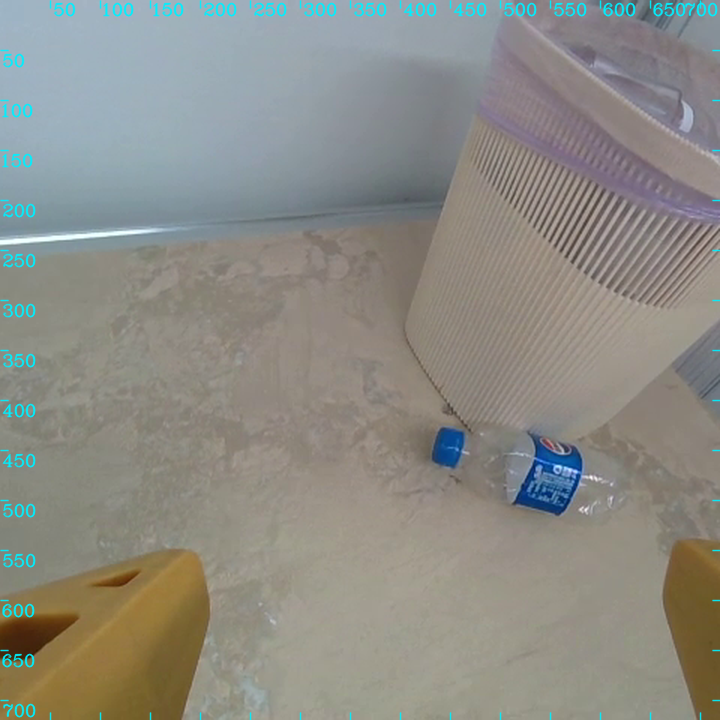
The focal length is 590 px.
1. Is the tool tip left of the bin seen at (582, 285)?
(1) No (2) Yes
2
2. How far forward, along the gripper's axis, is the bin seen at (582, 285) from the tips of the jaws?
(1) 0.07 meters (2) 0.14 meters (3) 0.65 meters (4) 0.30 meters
4
